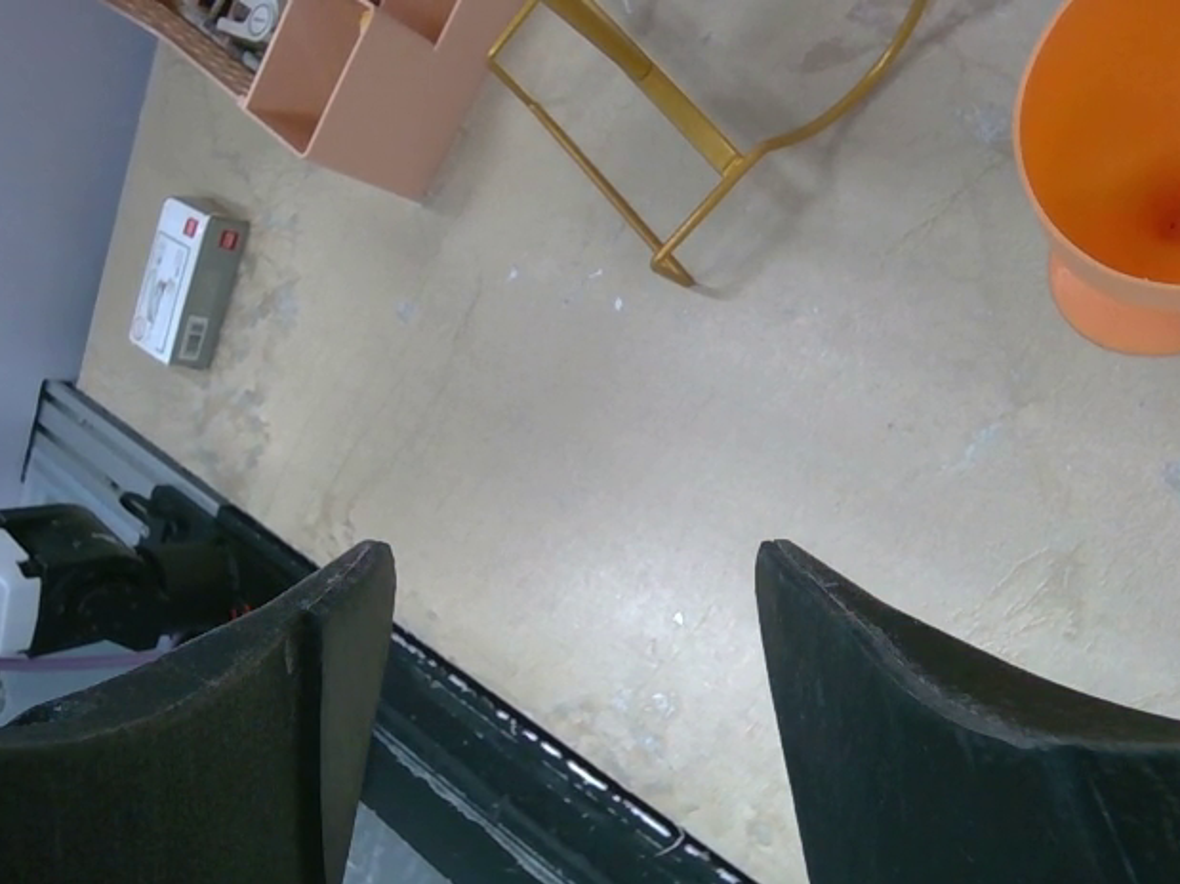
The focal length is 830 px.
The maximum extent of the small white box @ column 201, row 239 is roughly 116 mm.
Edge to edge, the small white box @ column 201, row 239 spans 60 mm.
